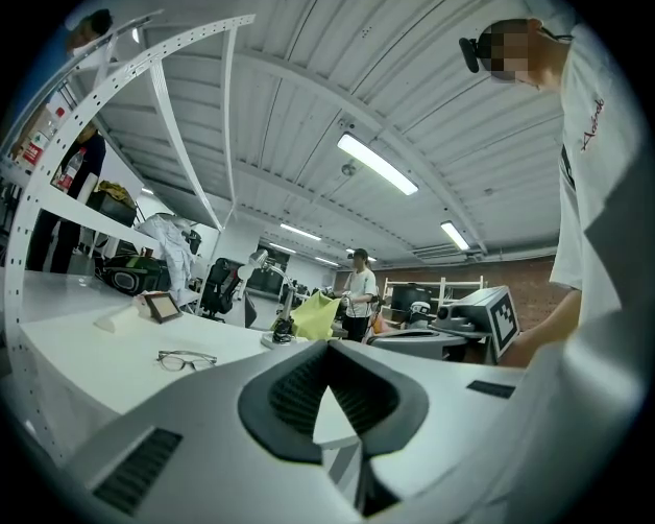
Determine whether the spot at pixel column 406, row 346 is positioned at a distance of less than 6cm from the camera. no
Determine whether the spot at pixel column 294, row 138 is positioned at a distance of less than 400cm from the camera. yes
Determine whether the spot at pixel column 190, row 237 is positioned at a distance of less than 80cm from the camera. no
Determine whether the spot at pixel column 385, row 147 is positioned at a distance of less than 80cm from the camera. no
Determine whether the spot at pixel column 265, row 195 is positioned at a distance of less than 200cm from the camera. no
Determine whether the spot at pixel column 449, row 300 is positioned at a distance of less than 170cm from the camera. no
